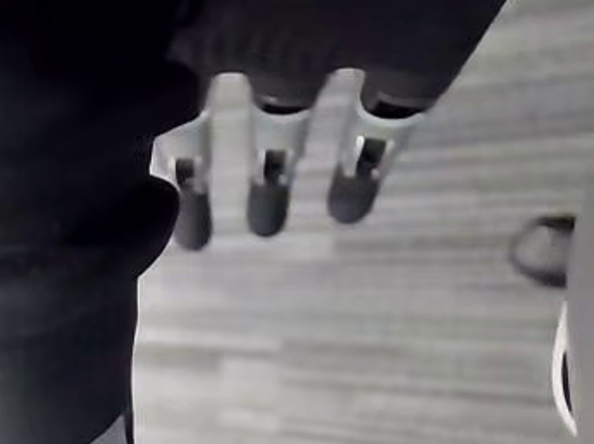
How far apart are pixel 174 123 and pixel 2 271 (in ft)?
0.087

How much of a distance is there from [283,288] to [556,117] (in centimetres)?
33.9

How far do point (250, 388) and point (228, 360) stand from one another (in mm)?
46

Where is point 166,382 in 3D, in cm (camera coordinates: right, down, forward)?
(-17.6, 21.7, 66.9)

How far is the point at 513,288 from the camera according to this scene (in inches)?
22.97

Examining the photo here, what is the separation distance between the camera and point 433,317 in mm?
596

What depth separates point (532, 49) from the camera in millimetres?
605

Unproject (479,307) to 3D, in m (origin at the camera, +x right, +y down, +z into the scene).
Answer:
(0.196, 0.094, 0.587)

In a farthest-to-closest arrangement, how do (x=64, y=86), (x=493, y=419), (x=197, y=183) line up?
(x=493, y=419), (x=197, y=183), (x=64, y=86)

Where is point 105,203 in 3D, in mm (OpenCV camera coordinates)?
(-21, -2, 57)

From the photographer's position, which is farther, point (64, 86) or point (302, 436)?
point (302, 436)

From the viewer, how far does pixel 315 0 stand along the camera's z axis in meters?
0.077

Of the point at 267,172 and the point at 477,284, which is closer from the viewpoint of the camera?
the point at 267,172

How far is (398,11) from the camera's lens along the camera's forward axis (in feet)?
0.286

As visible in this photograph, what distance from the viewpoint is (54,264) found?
5.3 cm

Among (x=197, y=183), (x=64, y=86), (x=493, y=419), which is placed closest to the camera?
(x=64, y=86)

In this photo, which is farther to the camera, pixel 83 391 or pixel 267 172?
pixel 267 172

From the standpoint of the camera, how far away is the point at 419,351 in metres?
0.595

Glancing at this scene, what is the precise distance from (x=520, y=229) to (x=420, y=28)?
1.781 ft

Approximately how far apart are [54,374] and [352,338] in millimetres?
579

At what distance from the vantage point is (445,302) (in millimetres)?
595

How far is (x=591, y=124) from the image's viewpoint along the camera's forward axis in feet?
1.912

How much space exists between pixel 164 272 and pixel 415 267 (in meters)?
0.322
